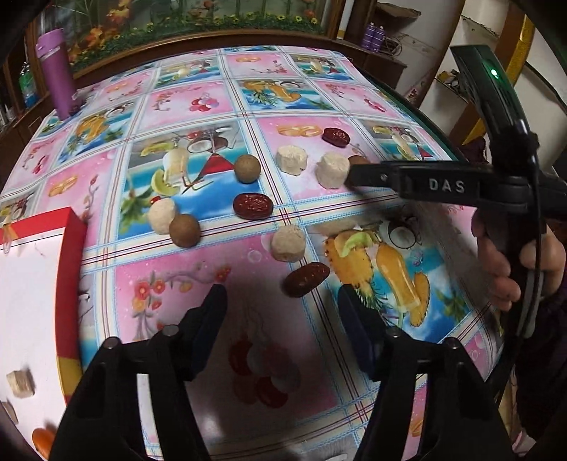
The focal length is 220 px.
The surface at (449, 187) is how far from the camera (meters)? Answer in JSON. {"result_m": 0.083}
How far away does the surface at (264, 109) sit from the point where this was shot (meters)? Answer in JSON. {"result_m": 0.238}
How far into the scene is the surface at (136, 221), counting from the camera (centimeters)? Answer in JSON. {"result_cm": 14.1}
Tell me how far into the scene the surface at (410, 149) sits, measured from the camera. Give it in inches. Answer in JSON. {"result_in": 9.8}
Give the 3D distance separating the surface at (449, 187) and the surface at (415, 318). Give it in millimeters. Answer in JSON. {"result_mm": 98}
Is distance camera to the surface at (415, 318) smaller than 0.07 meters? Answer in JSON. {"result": false}
